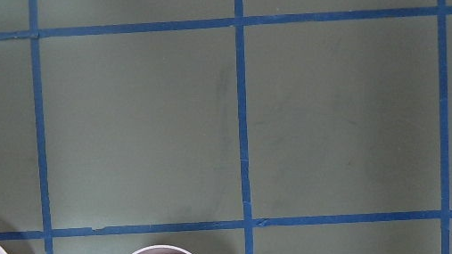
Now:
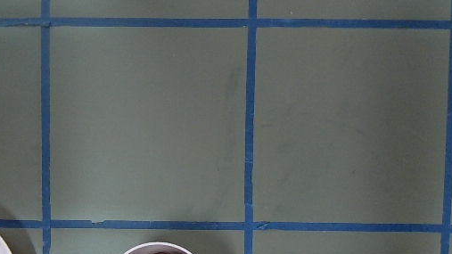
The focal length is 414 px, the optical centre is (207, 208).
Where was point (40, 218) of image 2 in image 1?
[41, 229]
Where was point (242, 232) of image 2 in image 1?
[241, 230]
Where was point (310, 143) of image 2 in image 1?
[304, 138]
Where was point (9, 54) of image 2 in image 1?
[0, 68]
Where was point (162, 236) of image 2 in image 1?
[163, 239]
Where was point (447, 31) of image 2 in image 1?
[435, 17]
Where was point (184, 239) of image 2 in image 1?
[185, 240]
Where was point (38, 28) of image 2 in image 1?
[28, 41]
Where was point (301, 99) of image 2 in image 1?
[293, 94]
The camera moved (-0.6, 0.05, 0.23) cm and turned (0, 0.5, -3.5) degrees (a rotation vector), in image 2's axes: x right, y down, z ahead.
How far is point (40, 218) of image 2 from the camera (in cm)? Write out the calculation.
Same point in image 1: (41, 229)
Lens distortion: small
Corrected for the turn = (41, 229) rotated by (0, -0.5, 3.5) degrees = (36, 219)
Disparity in x = 36 − 40 = -4 px, too small to triangulate
Depth by eye ≈ 49.8 cm
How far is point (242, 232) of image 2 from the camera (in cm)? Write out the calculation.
Same point in image 1: (241, 230)
Lens distortion: small
Corrected for the turn = (241, 230) rotated by (0, -0.5, 3.5) degrees = (236, 232)
Disparity in x = 236 − 242 = -6 px, too small to triangulate
Depth by eye ≈ 49.7 cm
